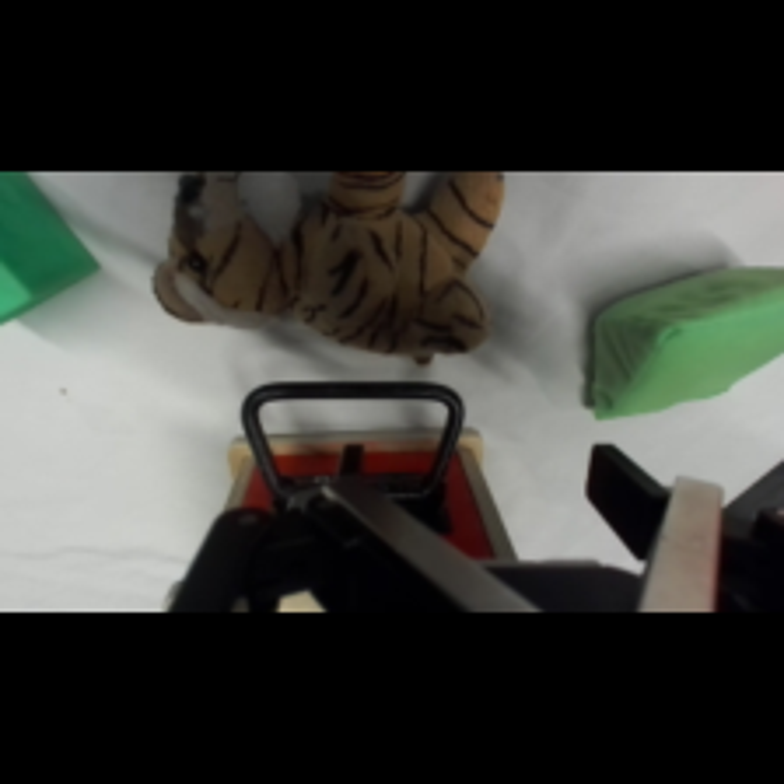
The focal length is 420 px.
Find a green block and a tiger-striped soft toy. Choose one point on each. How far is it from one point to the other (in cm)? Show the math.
Green block: at (694, 337), depth ≈ 18.1 cm
Tiger-striped soft toy: at (362, 271), depth ≈ 13.8 cm
Difference across the image ≈ 14.0 cm
Depth difference = 18.1 - 13.8 = 4.3 cm
Distance = √(difference across the image² + depth difference²) = √(14.0² + 4.3²) = 14.6 cm
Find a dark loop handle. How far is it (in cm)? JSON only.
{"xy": [250, 411], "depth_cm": 19.6}
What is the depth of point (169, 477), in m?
0.268
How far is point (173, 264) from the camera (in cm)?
17.4
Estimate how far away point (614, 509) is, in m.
0.132
